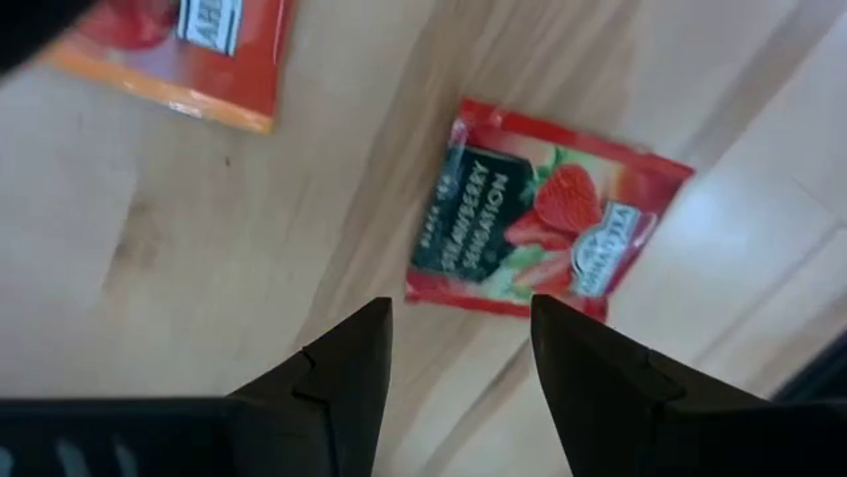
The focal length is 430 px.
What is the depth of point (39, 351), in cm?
12.8
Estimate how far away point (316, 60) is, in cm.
10.6
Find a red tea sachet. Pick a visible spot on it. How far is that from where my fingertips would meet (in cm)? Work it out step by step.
Where the fingertips would meet: at (465, 317), depth ≈ 11.0 cm
Red tea sachet: at (539, 213), depth ≈ 13.7 cm
Forward = object depth − fingertip depth = 13.7 − 11.0 = 2.7 cm
Right of the fingertips ≈ 2.6 cm
Down from the fingertips ≈ -2.8 cm
Distance = √(forward² + right² + down²) = √(2.7² + 2.6² + (-2.8)²) = 4.7 cm
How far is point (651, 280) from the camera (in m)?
0.17
